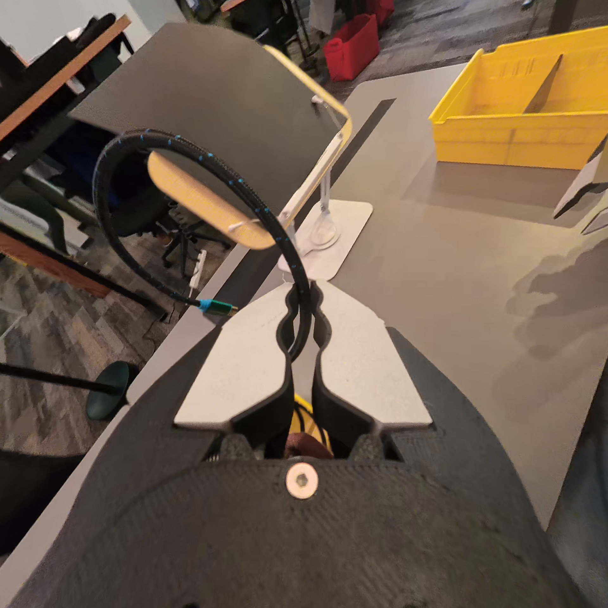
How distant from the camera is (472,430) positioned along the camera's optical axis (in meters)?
0.061

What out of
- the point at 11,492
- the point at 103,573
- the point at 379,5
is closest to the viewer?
the point at 103,573

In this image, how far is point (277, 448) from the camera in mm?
383

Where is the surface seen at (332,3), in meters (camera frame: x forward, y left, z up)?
(2.681, -0.295, 3.156)

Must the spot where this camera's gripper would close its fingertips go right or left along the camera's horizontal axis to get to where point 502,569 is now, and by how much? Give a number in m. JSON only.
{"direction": "right", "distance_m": 0.030}

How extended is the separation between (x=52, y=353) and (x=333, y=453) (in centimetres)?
307.2

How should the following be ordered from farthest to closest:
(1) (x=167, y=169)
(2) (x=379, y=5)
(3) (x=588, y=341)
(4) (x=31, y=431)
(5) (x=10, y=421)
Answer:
(2) (x=379, y=5)
(5) (x=10, y=421)
(4) (x=31, y=431)
(1) (x=167, y=169)
(3) (x=588, y=341)

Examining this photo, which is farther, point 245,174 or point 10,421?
point 10,421

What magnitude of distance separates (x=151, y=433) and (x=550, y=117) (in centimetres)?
61.8

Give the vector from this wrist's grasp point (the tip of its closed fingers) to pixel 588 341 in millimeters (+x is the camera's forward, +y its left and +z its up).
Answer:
(186, -367, -59)

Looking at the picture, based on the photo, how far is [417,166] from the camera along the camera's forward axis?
0.594 m

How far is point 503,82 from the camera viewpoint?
1.779 ft

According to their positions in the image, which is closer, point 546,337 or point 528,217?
point 546,337

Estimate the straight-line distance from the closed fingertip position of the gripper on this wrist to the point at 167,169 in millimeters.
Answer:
390

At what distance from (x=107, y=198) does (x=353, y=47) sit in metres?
3.045

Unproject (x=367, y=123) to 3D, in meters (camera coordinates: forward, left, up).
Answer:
(0.758, -0.190, 0.537)

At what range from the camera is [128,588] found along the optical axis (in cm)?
3.8

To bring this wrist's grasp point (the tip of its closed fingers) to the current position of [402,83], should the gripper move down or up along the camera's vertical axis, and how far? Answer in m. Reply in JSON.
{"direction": "up", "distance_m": 0.663}

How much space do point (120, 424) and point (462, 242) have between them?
1.769 feet

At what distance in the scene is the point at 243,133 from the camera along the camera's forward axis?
1.427 ft

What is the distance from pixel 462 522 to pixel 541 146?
62.2cm

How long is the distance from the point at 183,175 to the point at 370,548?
1.577 feet

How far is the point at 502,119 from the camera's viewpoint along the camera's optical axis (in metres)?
0.430

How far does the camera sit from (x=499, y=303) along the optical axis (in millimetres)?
392

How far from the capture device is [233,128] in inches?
17.04

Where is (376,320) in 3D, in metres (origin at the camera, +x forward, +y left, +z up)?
(0.097, -0.028, -0.006)

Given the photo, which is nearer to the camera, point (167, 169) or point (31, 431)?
point (167, 169)
